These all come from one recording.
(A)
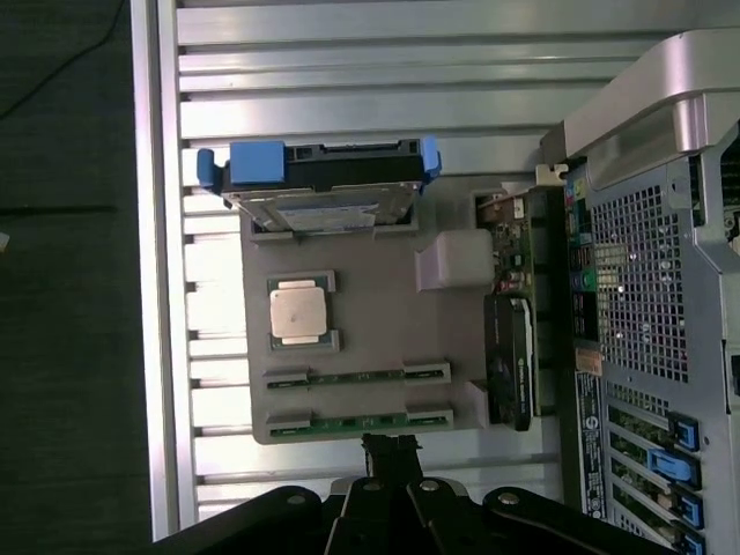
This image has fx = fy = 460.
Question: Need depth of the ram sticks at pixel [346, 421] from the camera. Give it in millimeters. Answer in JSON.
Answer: {"result_mm": 362}

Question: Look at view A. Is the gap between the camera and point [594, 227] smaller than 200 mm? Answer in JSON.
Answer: {"result": false}

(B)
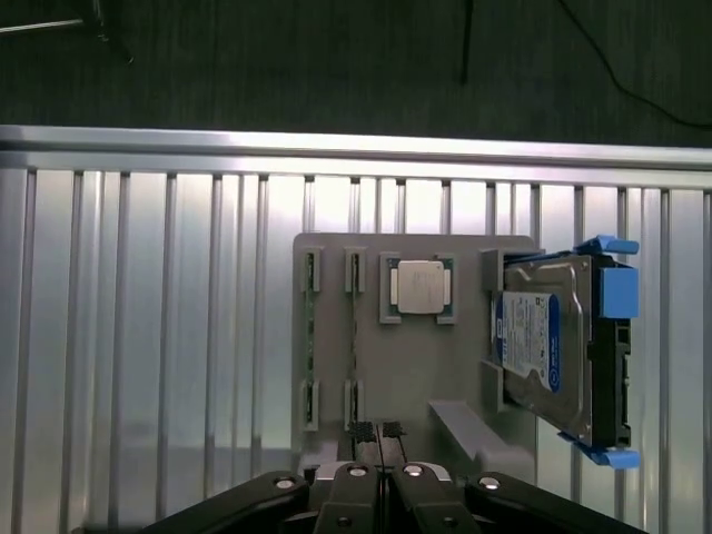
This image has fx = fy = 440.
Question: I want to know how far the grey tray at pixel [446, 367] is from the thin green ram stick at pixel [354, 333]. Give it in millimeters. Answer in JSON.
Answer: {"result_mm": 84}

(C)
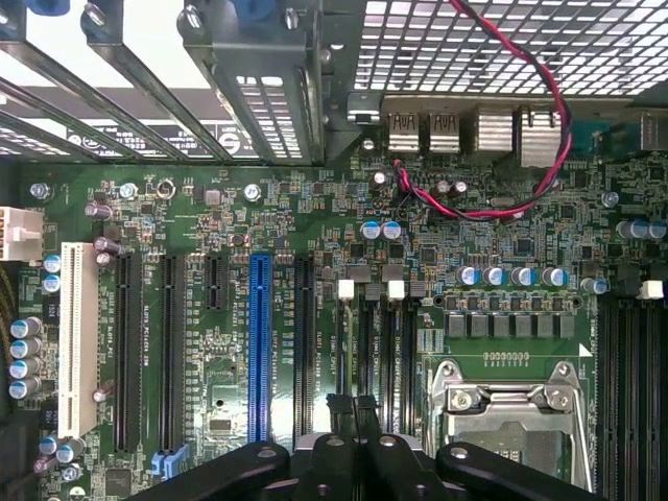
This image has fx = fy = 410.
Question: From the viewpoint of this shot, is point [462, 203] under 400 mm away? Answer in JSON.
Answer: {"result": true}

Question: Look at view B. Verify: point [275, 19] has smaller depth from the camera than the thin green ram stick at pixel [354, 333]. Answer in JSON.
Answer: {"result": false}

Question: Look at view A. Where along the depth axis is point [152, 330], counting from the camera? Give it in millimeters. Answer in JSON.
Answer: {"result_mm": 375}

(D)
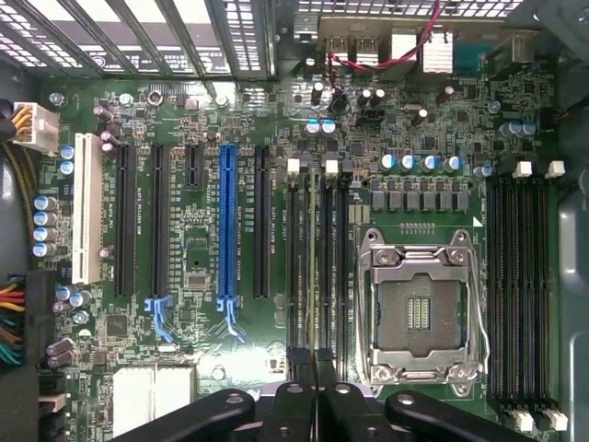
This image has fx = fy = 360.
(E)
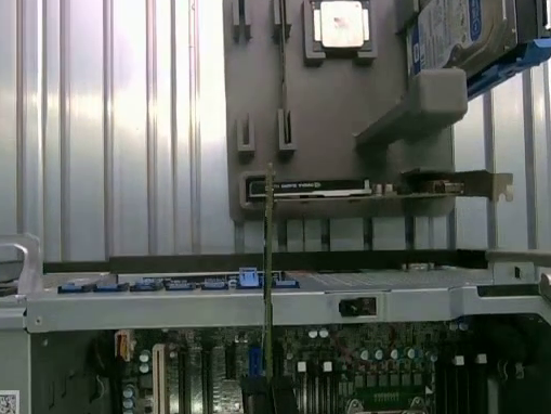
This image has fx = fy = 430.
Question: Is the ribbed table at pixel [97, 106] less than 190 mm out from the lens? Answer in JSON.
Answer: {"result": false}

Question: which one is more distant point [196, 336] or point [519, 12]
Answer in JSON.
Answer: {"result": "point [196, 336]"}

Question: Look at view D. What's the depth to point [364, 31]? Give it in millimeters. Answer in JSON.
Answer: {"result_mm": 205}

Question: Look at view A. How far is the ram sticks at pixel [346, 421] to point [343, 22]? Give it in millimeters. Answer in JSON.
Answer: {"result_mm": 335}

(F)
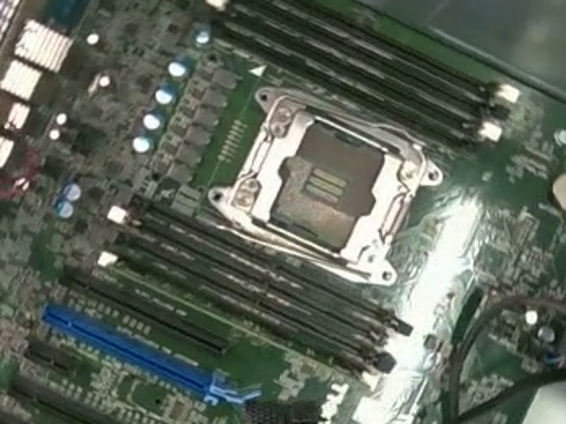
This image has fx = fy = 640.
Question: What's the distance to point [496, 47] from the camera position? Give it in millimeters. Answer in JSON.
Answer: {"result_mm": 311}

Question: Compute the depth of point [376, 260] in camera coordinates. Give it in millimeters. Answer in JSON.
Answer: {"result_mm": 327}

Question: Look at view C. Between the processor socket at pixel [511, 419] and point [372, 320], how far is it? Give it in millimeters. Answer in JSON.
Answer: {"result_mm": 79}

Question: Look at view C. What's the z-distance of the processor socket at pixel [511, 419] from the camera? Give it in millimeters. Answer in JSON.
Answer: {"result_mm": 189}

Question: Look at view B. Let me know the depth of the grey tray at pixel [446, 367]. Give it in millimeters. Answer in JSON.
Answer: {"result_mm": 372}

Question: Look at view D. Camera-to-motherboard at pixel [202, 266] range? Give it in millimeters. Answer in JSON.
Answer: {"result_mm": 222}

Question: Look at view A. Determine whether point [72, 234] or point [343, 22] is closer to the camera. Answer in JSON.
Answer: {"result": "point [343, 22]"}

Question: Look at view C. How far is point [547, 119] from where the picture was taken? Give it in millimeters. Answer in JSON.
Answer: {"result_mm": 169}

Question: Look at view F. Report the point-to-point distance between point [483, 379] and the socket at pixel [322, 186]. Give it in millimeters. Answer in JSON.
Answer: {"result_mm": 129}

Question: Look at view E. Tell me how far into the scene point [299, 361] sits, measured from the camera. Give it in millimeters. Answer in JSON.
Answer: {"result_mm": 365}

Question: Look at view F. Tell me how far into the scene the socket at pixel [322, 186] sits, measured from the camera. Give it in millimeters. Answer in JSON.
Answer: {"result_mm": 328}

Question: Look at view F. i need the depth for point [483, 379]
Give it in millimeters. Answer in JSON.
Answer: {"result_mm": 335}

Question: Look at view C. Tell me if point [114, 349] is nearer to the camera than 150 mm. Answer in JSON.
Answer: {"result": false}

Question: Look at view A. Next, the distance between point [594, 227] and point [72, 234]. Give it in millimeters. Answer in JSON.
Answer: {"result_mm": 1316}

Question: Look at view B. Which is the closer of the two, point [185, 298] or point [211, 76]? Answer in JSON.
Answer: {"result": "point [185, 298]"}

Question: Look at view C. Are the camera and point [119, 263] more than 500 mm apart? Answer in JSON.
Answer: {"result": false}

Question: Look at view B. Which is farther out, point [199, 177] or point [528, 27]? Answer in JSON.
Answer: {"result": "point [528, 27]"}

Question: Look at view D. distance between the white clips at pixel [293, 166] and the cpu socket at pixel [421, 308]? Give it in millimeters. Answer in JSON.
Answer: {"result_mm": 117}

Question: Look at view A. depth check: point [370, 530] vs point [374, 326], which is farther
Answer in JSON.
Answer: {"result": "point [374, 326]"}

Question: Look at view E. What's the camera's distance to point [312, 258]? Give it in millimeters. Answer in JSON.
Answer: {"result_mm": 382}

